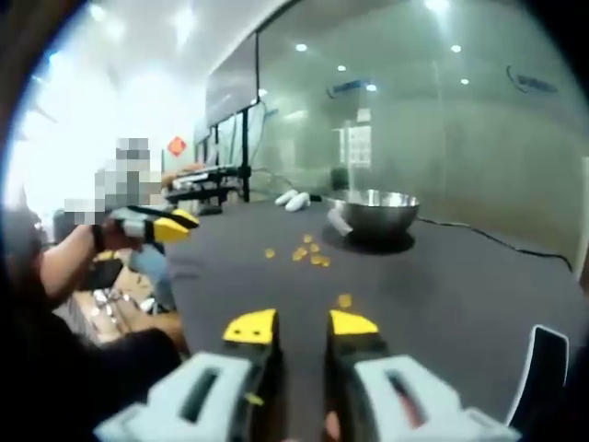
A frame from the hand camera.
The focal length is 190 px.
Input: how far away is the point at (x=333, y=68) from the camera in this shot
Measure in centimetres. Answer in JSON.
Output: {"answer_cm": 68.7}
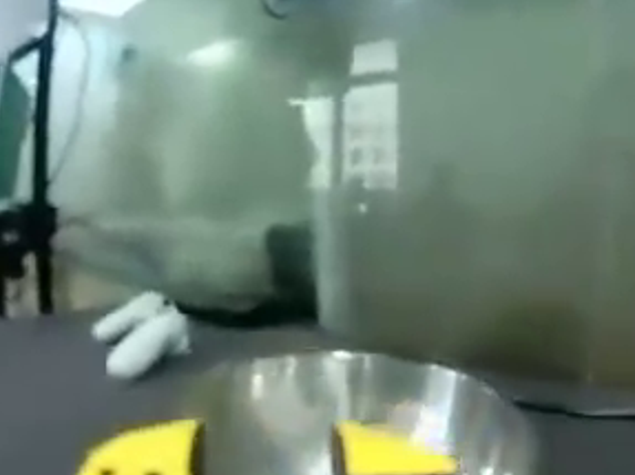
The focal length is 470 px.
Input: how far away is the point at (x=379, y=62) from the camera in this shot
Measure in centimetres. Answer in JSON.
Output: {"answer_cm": 58.2}
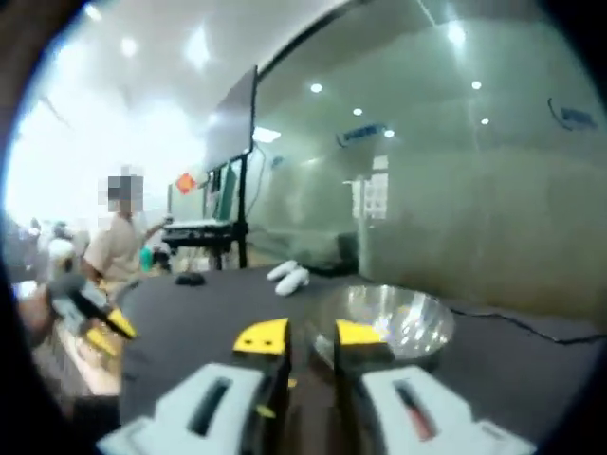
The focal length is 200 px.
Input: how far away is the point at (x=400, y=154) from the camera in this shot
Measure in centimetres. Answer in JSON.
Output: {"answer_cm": 55.2}
